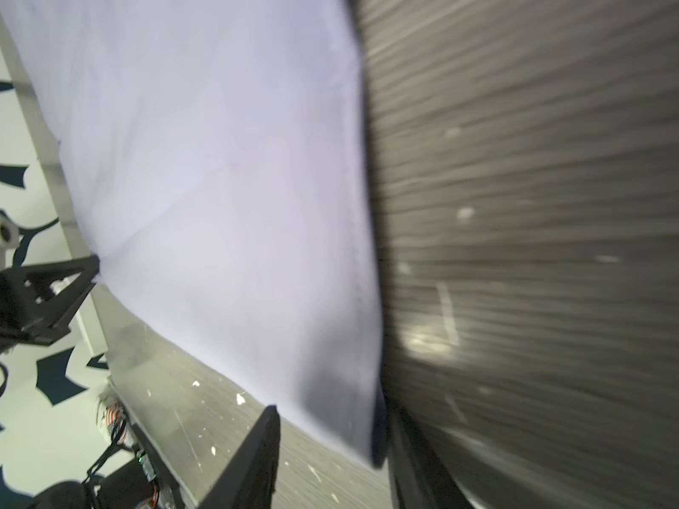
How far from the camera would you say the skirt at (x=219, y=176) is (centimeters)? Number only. 9.4
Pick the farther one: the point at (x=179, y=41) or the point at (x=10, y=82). point at (x=10, y=82)
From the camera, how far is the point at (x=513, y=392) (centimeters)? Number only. 6.9
